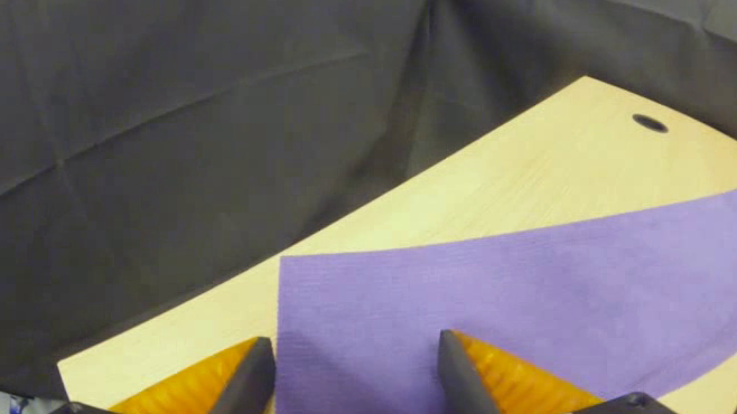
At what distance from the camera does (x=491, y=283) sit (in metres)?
0.18

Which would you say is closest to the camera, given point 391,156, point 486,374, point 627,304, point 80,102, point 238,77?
point 486,374

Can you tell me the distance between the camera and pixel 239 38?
53.7 centimetres

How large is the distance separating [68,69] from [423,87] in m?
0.84

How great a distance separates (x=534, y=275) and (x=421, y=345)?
0.262 ft

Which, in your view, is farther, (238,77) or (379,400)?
(238,77)

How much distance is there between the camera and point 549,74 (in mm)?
679

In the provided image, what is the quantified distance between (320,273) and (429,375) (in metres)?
0.08

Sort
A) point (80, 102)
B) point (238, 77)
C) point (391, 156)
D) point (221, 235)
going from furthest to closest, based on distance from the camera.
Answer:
point (391, 156)
point (221, 235)
point (238, 77)
point (80, 102)

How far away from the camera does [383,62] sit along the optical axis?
30.93 inches

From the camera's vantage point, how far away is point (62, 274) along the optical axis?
48.5cm

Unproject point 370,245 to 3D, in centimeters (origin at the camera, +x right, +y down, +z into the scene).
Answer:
(0.1, 2.5, 20.3)

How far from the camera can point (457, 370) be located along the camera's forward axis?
0.12 metres

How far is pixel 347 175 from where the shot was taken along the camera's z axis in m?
0.90

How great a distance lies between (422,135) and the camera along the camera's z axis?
1.03 metres

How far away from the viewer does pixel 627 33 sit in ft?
1.55

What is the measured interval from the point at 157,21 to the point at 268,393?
0.60m

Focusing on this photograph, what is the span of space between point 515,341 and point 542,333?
0.051ft

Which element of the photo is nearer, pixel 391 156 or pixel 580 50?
pixel 580 50

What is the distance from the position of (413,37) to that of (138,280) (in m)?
0.91

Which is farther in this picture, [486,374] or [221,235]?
[221,235]

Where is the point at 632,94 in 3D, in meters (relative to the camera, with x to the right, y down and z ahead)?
(0.465, -0.216, 0.472)

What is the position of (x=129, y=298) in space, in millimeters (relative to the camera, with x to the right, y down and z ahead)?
(-509, 229, 621)
